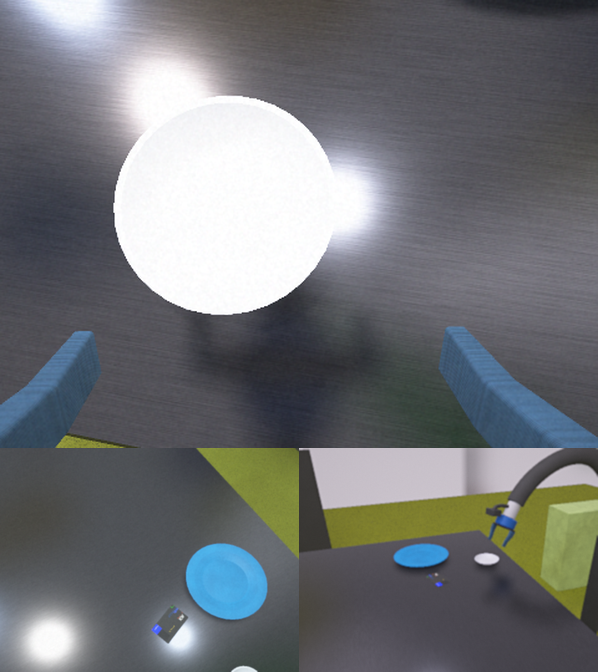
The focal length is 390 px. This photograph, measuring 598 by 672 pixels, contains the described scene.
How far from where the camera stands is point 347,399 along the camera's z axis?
0.163 m

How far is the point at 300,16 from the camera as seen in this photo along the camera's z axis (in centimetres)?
19.3

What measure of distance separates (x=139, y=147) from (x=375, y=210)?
10.6cm

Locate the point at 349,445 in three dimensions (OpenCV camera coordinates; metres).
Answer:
(0.020, 0.088, 0.160)

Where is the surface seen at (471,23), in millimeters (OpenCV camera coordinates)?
(81, -95, 194)

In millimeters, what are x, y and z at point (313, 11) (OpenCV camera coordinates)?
(7, -103, 193)

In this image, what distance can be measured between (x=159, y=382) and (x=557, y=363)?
162mm

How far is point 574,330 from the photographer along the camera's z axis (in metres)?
0.171

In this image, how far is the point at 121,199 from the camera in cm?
15.8

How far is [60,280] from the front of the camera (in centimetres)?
16.7

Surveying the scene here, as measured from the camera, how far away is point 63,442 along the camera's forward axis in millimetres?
928

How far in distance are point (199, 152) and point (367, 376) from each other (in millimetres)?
120

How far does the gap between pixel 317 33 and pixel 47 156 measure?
0.142m

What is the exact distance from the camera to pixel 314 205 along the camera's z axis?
0.166 m

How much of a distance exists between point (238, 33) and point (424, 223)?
0.126 m

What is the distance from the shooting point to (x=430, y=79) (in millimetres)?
189

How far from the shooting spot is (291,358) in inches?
6.49
